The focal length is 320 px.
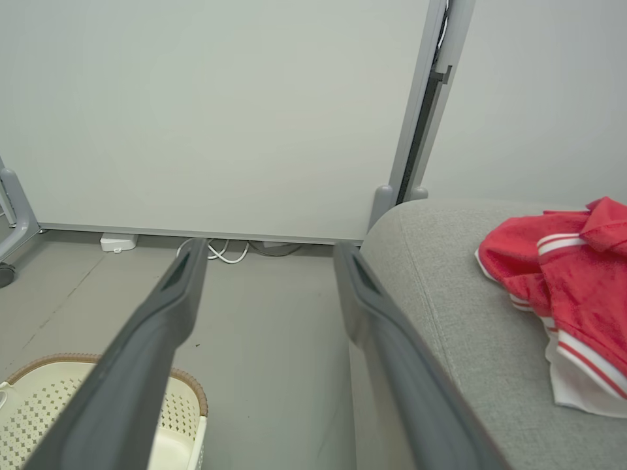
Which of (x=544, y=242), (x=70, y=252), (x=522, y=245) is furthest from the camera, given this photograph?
(x=70, y=252)

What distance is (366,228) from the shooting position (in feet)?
2.711

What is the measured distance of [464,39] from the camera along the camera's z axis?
0.593 metres

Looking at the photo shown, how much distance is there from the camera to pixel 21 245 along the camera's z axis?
731 mm

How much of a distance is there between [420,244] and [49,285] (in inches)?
33.04

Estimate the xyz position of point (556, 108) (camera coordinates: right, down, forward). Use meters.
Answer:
(0.476, -0.249, 0.667)

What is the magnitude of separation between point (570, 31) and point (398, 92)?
304 mm

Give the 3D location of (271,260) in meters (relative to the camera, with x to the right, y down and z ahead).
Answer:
(-0.117, 0.071, 0.865)

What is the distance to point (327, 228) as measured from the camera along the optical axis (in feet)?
2.699

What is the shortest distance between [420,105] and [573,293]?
52.0 cm

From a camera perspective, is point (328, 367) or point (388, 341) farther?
point (328, 367)

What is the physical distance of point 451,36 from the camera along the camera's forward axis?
0.595m

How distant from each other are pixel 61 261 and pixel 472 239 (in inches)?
37.11

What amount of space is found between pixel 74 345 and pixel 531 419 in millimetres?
730

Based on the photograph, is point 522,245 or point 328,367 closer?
point 522,245

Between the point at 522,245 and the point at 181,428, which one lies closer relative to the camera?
the point at 522,245

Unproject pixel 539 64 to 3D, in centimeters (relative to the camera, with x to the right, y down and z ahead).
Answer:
(41.5, -31.4, 61.9)

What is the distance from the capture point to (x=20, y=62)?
22.09 inches

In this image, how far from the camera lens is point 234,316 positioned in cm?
69.6

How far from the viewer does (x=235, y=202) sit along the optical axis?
769mm

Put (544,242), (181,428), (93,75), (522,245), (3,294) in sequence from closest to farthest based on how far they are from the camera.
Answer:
(544,242), (522,245), (181,428), (93,75), (3,294)

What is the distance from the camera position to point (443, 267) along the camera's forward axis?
0.356 m

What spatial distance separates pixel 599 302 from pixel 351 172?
0.556 metres
